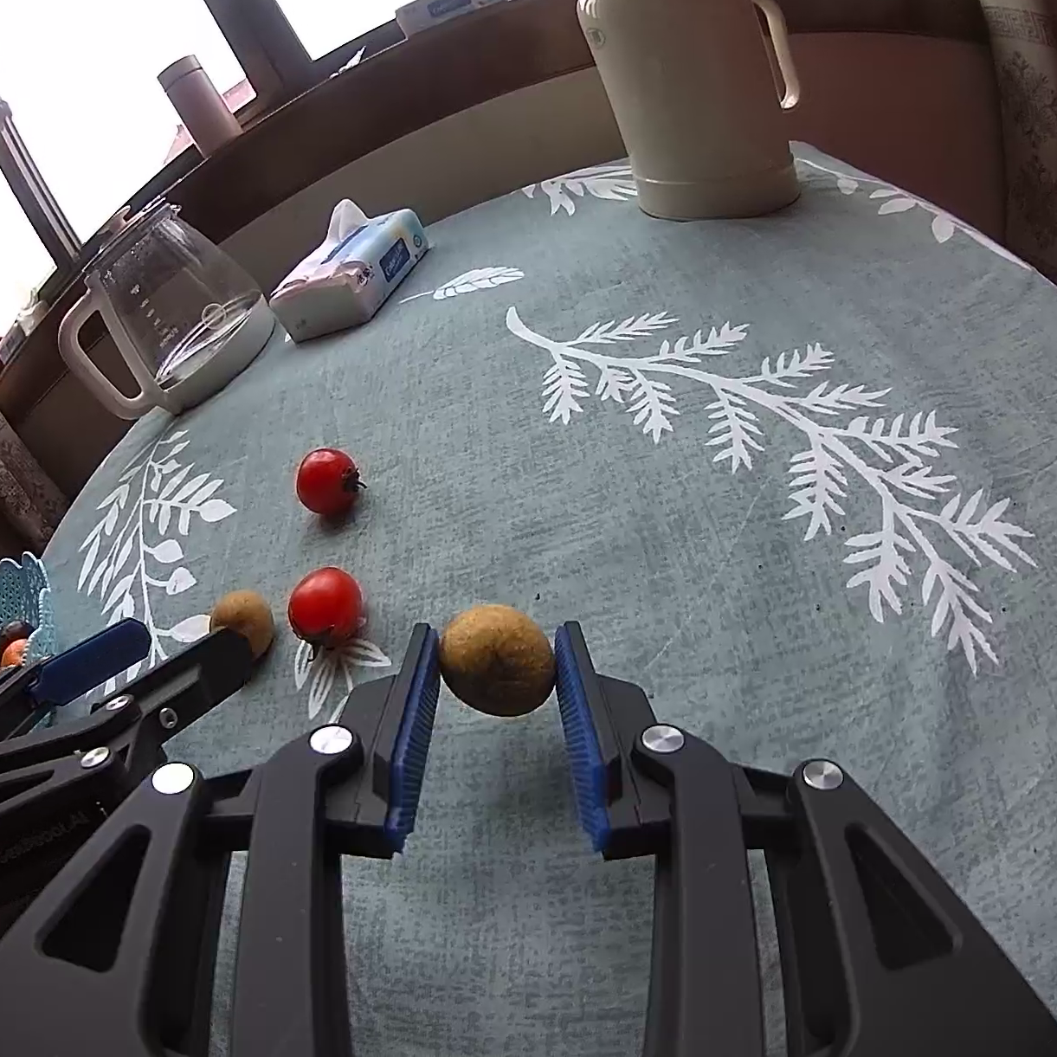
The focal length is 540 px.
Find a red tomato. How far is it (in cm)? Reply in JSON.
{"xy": [325, 480], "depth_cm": 22.2}
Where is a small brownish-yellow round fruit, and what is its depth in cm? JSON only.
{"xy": [493, 652], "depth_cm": 11.1}
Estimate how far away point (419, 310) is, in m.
0.34
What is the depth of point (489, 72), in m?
0.46
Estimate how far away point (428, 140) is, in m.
0.52
